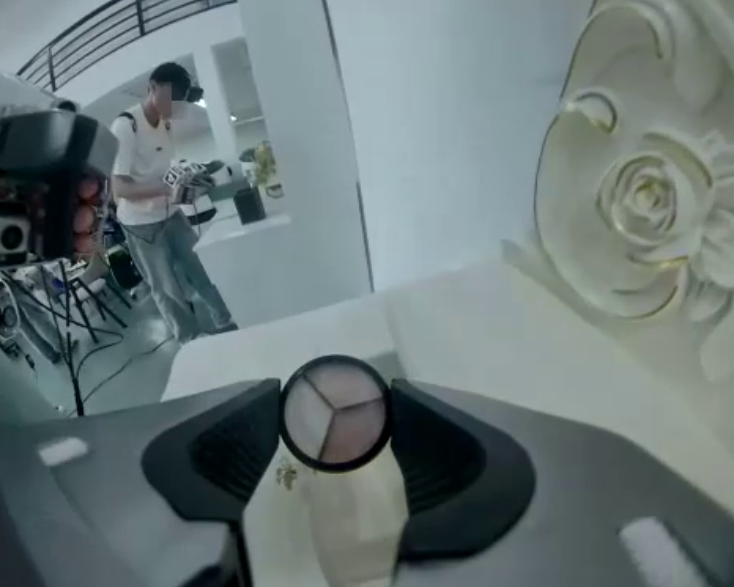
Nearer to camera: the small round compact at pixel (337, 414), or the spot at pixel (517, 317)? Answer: the small round compact at pixel (337, 414)
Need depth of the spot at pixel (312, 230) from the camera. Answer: 78.8cm
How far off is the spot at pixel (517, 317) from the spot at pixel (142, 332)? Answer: 211.5cm
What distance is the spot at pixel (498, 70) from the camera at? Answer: 14.8cm
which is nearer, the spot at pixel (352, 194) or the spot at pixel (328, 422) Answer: the spot at pixel (328, 422)
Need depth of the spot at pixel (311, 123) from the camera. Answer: 58.3cm
